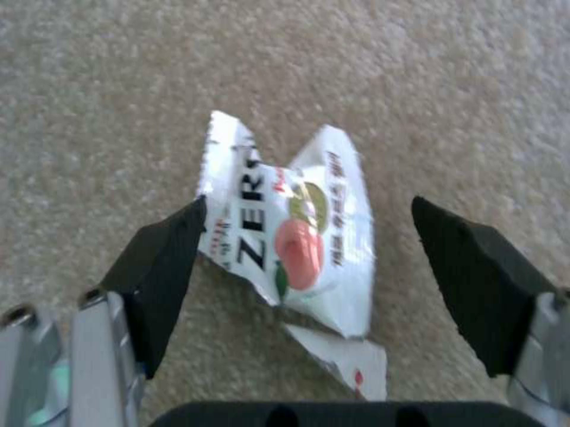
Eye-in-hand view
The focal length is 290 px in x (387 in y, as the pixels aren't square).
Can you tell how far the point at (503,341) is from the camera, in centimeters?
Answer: Approximately 7.9 cm
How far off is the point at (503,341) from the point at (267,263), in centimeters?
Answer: Approximately 7.9 cm
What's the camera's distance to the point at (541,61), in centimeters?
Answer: Approximately 15.6 cm
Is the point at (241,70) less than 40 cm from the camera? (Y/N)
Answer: Y
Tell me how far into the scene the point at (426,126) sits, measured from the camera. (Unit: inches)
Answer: Approximately 5.9 in
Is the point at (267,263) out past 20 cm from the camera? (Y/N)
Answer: N
